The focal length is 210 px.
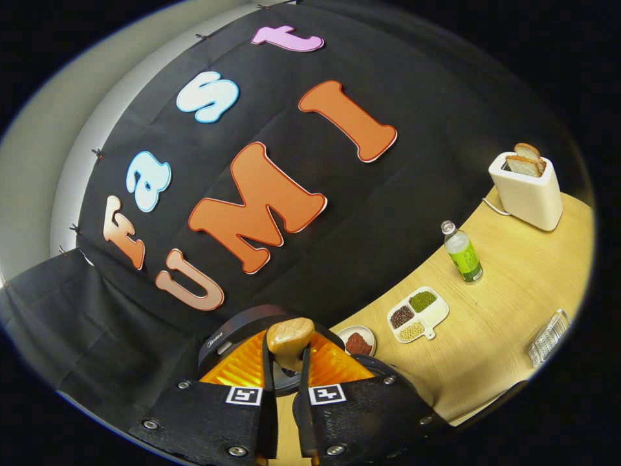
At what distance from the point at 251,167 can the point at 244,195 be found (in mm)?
98

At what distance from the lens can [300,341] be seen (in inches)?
4.36

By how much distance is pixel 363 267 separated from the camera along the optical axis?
0.686 meters

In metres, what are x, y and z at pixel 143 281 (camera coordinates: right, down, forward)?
(-0.820, 0.277, 0.755)

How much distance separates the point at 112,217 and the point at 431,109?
141.4 centimetres

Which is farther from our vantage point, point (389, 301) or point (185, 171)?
point (389, 301)

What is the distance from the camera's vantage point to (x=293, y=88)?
0.498 m

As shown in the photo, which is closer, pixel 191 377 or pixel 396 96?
pixel 396 96

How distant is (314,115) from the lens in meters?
0.530

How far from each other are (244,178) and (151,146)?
43.1 cm

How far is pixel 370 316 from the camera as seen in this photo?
2.153 ft

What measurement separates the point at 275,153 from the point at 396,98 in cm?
46.5

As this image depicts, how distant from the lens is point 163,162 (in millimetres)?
563

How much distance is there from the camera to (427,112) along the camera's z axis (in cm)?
50.8

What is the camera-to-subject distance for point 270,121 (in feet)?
1.750

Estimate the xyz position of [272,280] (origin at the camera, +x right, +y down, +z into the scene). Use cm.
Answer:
(-13.2, 19.2, 70.6)

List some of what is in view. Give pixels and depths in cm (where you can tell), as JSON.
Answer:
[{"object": "small round dish", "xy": [358, 341], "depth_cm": 56.2}, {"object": "clear wire-like rack", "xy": [548, 337]}, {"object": "green-labelled bottle", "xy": [462, 252]}, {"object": "white toaster", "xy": [526, 188]}]

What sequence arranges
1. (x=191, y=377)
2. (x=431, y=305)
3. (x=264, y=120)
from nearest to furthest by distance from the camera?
(x=431, y=305) → (x=264, y=120) → (x=191, y=377)
